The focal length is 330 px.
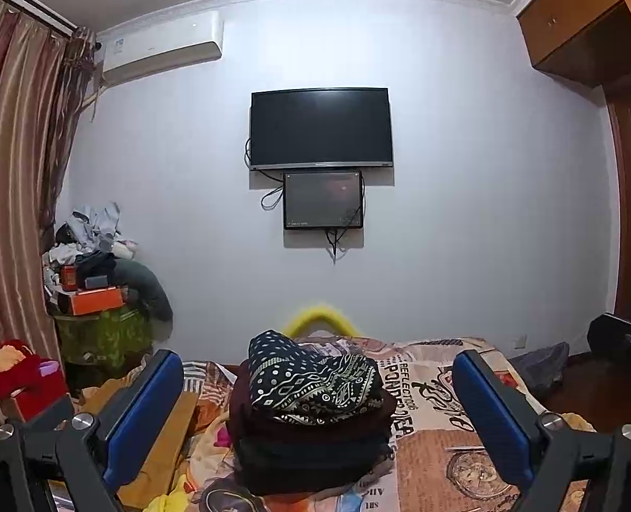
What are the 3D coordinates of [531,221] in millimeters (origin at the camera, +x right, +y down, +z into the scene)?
(1258, -207, 1586)

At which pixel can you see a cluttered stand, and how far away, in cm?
[101, 301], 130.4 cm

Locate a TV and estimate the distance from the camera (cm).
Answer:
(321, 128), 155.0 cm

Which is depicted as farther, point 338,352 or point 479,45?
point 479,45

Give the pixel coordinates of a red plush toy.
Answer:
(9,370)

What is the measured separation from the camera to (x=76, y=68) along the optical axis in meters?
1.44

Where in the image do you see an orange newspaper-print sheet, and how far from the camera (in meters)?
(444, 491), 0.370 meters

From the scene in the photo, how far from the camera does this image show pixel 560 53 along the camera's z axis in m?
1.24

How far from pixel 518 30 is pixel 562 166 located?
0.98m

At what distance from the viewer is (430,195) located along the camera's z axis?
161.0 centimetres

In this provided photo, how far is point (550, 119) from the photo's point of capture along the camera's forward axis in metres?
1.52

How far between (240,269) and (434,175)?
45.08 inches

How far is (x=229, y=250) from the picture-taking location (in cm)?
169.8

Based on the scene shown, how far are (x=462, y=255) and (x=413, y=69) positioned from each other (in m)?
1.08

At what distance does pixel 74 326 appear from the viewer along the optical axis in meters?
1.30

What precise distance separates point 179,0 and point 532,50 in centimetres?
231.1

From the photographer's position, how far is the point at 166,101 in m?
1.64

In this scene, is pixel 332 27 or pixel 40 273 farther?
pixel 332 27

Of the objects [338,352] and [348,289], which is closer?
[338,352]

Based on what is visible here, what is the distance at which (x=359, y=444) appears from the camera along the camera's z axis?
1.466 feet

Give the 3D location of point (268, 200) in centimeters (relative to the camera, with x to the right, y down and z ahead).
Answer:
(-24.7, -29.0, 166.3)
